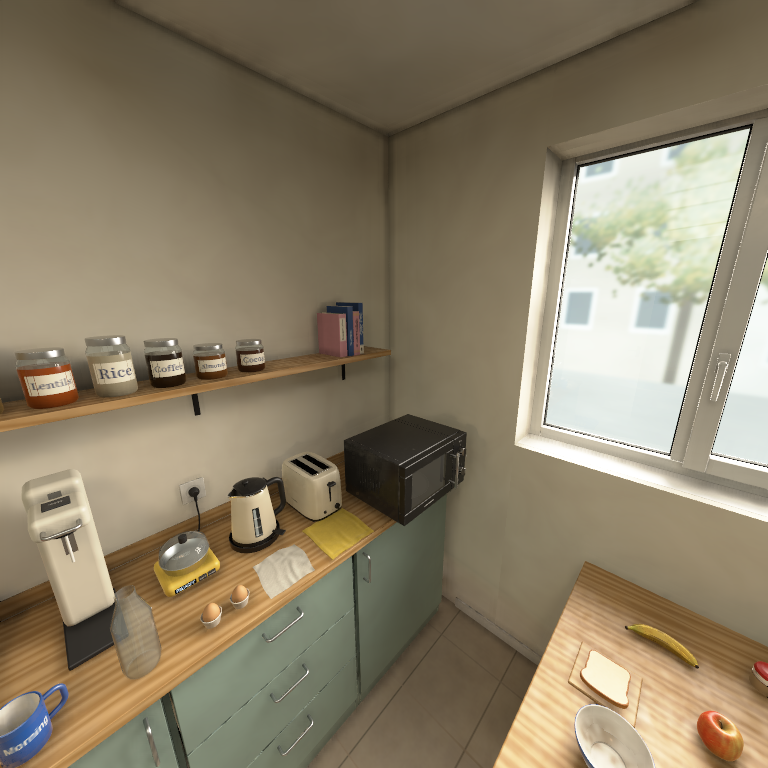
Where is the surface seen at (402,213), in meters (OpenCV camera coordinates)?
(0.094, -0.869, 1.668)

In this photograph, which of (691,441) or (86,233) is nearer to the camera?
(86,233)

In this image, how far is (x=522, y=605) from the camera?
1635mm

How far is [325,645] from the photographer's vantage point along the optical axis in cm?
120.8

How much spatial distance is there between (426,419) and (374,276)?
82.6cm

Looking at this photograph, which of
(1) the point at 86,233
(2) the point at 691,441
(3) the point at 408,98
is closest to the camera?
(1) the point at 86,233

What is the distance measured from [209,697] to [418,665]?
3.699ft

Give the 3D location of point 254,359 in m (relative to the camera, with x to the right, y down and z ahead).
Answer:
(-0.462, -0.087, 1.167)

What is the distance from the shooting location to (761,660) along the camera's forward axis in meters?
0.957

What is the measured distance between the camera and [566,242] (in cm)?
136.8

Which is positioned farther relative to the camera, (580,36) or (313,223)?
(313,223)

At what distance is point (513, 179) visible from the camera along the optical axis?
1.282 m

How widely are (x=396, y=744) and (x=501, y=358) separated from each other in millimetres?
1670

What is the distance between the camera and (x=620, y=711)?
834mm

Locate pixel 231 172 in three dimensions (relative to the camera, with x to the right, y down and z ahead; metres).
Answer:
(-0.538, -0.746, 1.154)

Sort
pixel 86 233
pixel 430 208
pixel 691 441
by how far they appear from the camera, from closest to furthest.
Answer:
pixel 86 233
pixel 691 441
pixel 430 208

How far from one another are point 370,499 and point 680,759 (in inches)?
41.20

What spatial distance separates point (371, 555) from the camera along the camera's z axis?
131.6 cm

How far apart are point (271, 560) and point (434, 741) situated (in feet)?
3.542

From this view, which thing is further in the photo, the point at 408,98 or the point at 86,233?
the point at 408,98

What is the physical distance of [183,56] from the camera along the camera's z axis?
100.2 cm

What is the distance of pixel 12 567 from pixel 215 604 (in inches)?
23.21

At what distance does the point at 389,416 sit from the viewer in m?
2.028
